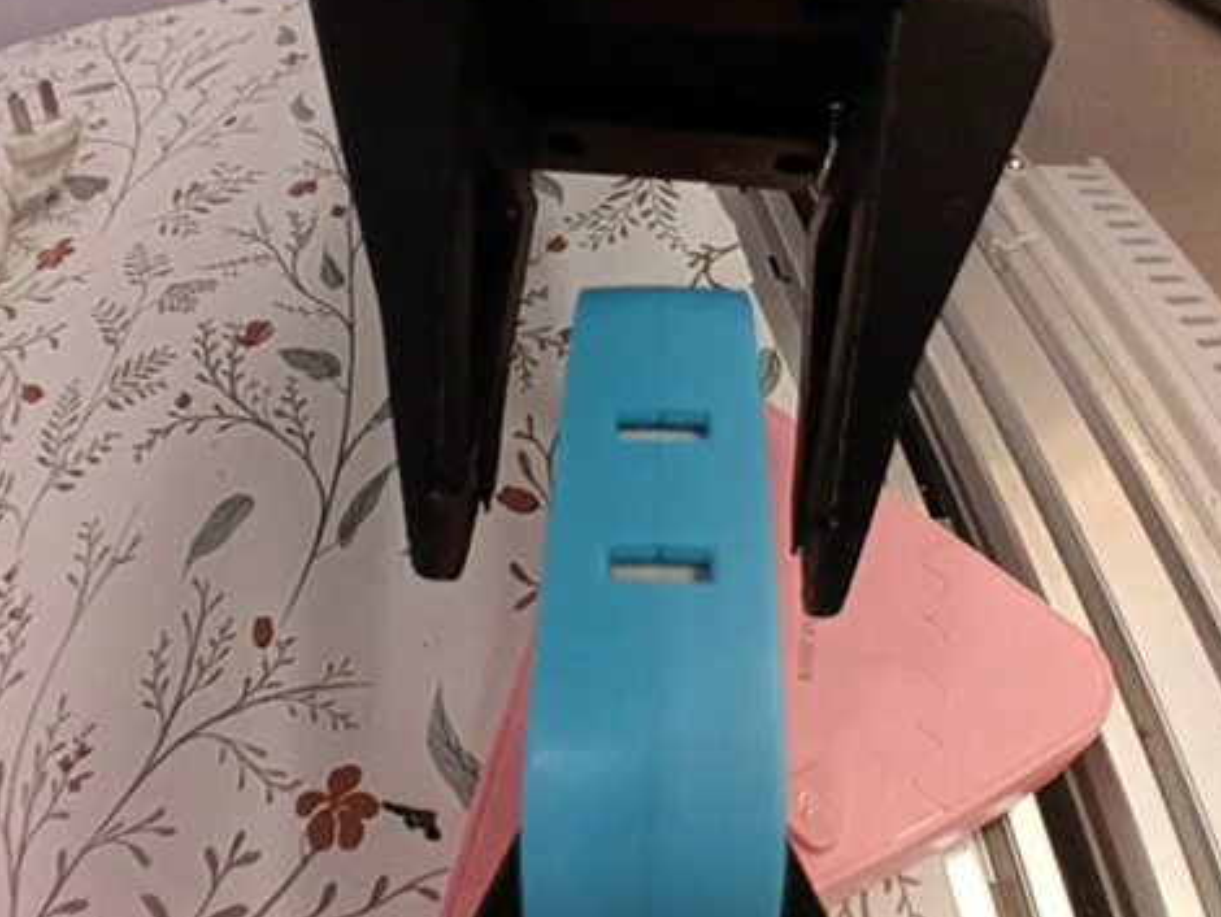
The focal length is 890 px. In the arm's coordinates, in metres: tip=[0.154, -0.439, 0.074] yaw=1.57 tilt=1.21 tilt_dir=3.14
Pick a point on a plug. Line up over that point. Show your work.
Plug: pixel (37, 151)
Where the gripper would land: (646, 843)
Gap right in the image ≈ -0.245 m
Gap up in the image ≈ 0.242 m
Image right, in the arm's axes = (cos(yaw), sin(yaw)) = (cos(1.57), sin(1.57)) = (0.001, 1.000)
Image up, in the arm's axes = (-sin(yaw), cos(yaw)) = (-1.000, 0.001)
Move = gap right × image right + gap up × image up = -0.245 × (0.001, 1.000) + 0.242 × (-1.000, 0.001) = (-0.242, -0.245) m
New position = tip + move = (0.154, -0.439) + (-0.242, -0.245) = (-0.088, -0.684) m
Distance to move = √((-0.242)² + (-0.245)²) = 0.344 m
Lined up before the move (within 0.02 m)? 0.344 ≥ 0.02, so no
